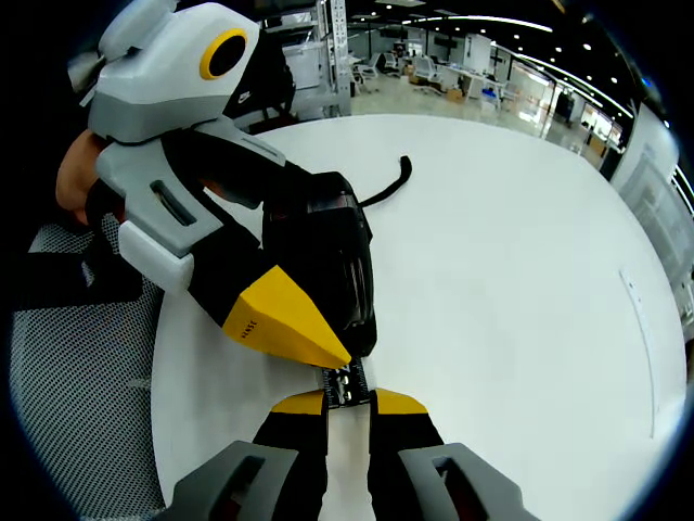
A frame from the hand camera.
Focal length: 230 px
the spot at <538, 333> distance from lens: 5.2 inches.
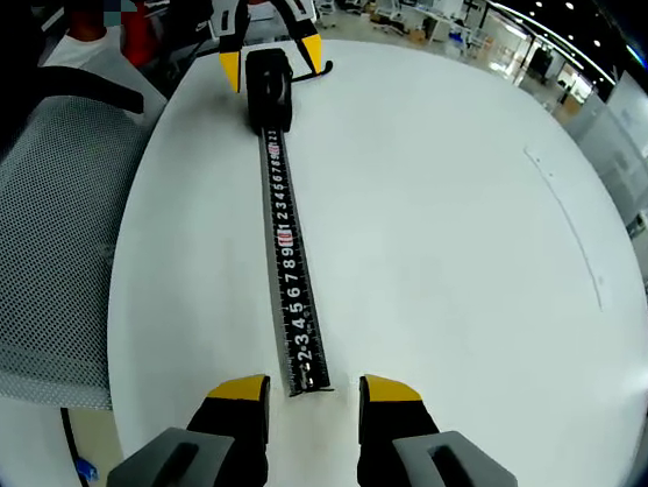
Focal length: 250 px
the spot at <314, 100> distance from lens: 10.8 inches.
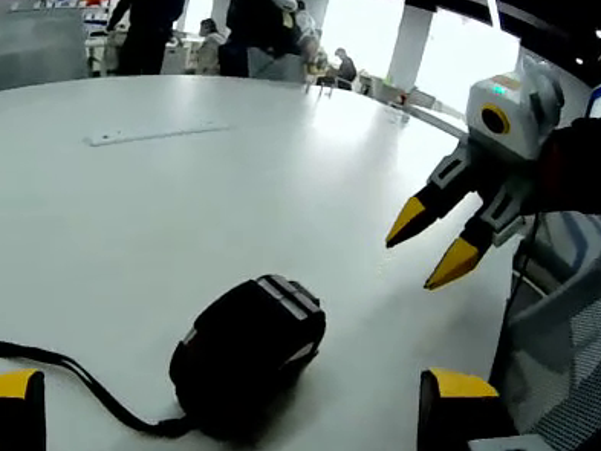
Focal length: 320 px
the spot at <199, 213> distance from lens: 13.9 inches.
